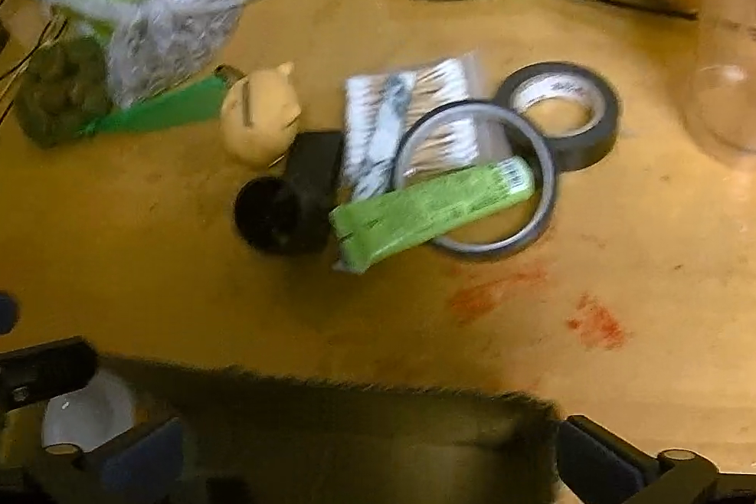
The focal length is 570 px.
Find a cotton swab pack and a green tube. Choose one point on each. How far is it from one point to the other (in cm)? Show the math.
Cotton swab pack: pixel (417, 107), depth ≈ 30.7 cm
Green tube: pixel (432, 211), depth ≈ 27.0 cm
Difference across the image ≈ 6.1 cm
Depth difference = 30.7 − 27.0 = 3.7 cm
Distance = √(difference across the image² + depth difference²) = √(6.1² + 3.7²) = 7.1 cm
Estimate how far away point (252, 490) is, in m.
0.230
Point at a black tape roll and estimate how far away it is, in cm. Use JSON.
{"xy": [562, 111], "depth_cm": 30.6}
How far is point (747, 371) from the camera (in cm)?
21.3
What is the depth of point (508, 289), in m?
0.263
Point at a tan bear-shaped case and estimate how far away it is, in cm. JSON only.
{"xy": [260, 119], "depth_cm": 31.6}
